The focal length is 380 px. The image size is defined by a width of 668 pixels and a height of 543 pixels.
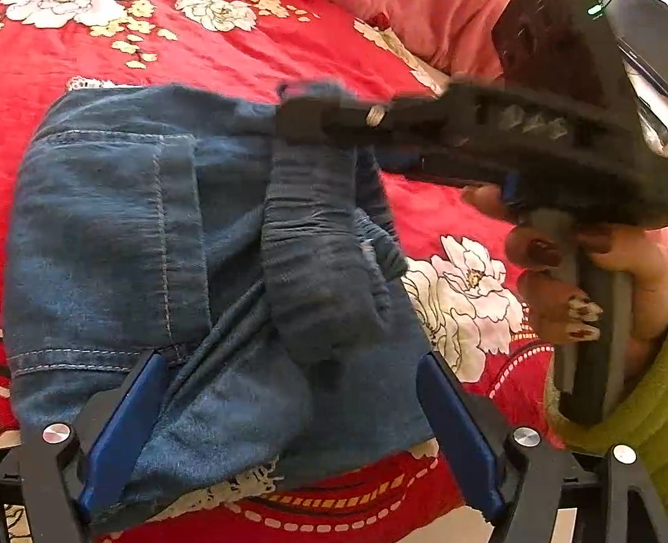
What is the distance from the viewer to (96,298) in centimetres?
10.4

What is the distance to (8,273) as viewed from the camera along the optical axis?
0.10 meters

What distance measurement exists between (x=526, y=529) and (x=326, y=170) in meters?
0.12

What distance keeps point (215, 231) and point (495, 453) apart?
11.3cm

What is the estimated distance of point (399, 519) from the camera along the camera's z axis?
16.0 cm

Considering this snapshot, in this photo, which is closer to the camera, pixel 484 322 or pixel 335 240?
pixel 335 240

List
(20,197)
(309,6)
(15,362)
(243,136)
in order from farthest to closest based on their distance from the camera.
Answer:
(309,6) > (243,136) > (20,197) > (15,362)

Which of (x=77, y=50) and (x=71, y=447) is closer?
(x=71, y=447)

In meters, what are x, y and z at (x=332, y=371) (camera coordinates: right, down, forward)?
(0.000, 0.039, 0.145)

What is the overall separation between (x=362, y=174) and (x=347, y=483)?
0.14m

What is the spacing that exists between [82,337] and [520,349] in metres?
0.28

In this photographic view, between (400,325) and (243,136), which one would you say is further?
(400,325)

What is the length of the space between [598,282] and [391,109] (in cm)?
10.7

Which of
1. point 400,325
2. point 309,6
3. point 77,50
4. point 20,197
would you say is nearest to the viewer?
point 20,197

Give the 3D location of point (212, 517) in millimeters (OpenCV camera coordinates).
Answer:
(-42, 92, 115)

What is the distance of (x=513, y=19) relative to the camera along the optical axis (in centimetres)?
14.9

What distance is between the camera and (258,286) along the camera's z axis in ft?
0.42

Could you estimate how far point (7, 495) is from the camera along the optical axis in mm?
49

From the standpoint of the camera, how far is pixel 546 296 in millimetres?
146

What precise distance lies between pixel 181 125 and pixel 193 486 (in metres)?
0.14

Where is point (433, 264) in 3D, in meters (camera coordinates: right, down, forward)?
(0.067, -0.004, 0.254)

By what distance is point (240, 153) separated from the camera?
0.14 metres

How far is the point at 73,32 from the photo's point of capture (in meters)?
0.22
